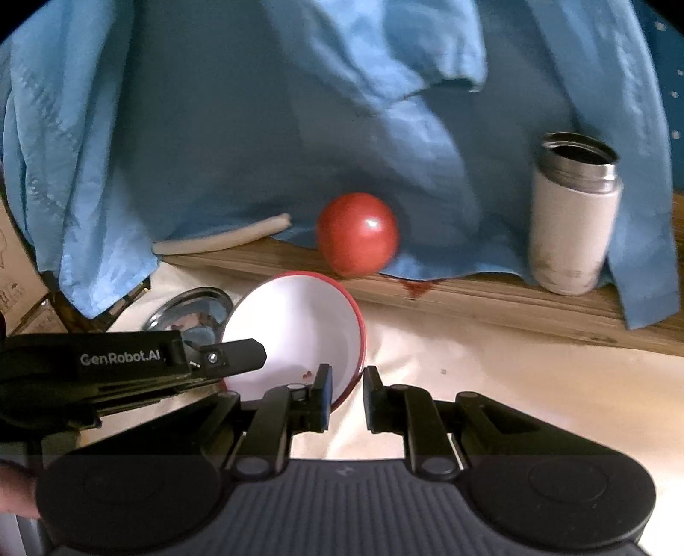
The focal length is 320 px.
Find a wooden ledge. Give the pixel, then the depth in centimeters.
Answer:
[492, 300], 21.7 centimeters

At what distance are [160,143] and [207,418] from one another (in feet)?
1.215

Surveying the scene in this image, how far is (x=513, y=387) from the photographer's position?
0.218 metres

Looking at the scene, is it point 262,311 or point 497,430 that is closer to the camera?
point 497,430

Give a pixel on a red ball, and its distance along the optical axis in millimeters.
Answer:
[358,233], 234 millimeters

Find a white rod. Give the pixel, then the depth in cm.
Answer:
(222, 242), 35.9 cm

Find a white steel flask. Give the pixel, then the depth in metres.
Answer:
[573, 214], 0.159 metres

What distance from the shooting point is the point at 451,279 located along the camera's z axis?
0.239m

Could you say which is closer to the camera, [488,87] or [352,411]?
[488,87]

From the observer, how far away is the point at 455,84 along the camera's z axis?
12.8 cm

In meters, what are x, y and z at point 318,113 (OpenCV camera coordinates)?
(-0.021, -0.143, 0.225)

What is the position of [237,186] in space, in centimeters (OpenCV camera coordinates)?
(-12.5, -12.0, 33.6)

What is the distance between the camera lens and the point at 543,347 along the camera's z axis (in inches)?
8.02

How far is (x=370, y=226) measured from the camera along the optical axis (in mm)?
234

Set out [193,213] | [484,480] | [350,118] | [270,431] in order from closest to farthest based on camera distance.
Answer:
[484,480], [270,431], [350,118], [193,213]

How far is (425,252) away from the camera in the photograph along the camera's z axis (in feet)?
0.875

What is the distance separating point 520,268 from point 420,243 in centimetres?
9.2

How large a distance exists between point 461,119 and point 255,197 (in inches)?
9.40

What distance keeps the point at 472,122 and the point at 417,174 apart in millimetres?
63

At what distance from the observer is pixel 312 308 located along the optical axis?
163mm

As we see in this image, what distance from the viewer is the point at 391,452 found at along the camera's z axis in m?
0.200
